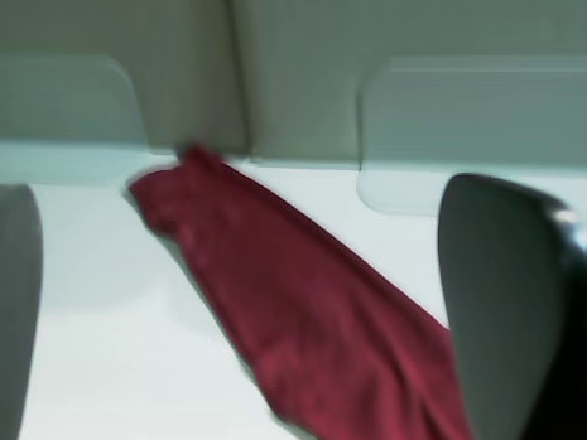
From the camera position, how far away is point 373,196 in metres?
0.623

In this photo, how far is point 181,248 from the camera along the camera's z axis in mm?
575

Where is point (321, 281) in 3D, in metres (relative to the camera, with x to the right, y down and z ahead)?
(0.020, 0.048, 0.538)

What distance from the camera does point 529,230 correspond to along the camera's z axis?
8.5 centimetres

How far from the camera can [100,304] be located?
0.531 metres

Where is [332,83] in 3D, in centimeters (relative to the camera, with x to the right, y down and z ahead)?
(3.2, -11.8, 61.7)

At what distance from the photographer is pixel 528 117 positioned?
0.613 m

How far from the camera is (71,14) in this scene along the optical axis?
612 mm

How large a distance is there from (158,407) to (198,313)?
8.7 centimetres

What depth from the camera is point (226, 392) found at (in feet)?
1.528

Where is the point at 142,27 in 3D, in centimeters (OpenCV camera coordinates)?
(-13.5, -17.0, 61.0)

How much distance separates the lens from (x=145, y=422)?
44.7 centimetres

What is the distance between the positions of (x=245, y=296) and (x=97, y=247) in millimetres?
145

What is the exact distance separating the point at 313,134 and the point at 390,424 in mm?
301

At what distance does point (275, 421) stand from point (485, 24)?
350 mm

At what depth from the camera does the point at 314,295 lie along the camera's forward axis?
52.9 cm

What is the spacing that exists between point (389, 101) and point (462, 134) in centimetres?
7.1

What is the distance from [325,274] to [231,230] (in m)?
0.096
